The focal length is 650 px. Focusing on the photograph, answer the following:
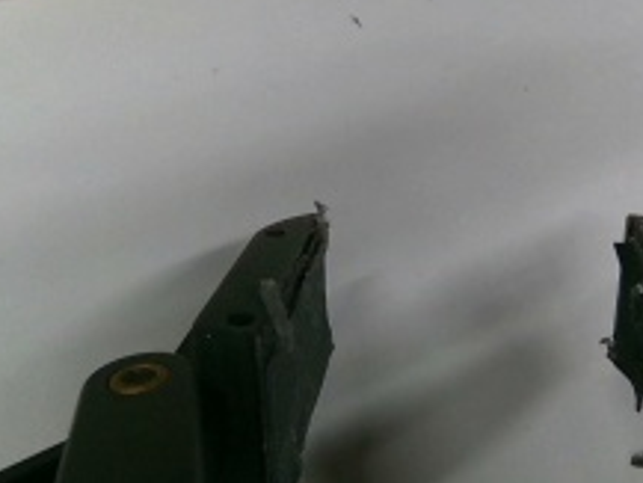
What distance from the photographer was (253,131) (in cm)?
12.8

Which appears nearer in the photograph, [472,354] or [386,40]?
[472,354]

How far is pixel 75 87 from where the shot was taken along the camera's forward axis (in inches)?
5.09

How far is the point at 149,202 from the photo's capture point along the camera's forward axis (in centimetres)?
12.2

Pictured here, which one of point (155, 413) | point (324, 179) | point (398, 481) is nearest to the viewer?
point (155, 413)

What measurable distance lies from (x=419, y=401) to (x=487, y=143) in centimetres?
5.5

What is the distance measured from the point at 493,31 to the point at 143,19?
0.07 m

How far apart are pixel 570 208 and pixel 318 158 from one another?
52 millimetres

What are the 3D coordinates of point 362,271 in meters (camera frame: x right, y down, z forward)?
(0.008, 0.005, 0.119)

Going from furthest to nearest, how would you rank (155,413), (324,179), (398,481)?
(324,179) > (398,481) > (155,413)

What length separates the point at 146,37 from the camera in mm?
135

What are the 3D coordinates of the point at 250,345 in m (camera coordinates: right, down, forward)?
(-0.007, 0.011, 0.071)

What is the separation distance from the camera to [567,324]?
117 mm

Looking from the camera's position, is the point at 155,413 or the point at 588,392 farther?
the point at 588,392

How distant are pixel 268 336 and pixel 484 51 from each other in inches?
3.76

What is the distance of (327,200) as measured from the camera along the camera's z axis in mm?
124

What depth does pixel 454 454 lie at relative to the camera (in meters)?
0.11

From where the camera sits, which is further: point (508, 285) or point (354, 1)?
point (354, 1)

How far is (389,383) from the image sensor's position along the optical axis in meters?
0.11

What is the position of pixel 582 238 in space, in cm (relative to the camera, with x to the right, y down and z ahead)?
(5.3, -0.1, 12.4)

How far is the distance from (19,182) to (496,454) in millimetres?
96

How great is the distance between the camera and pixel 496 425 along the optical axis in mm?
110
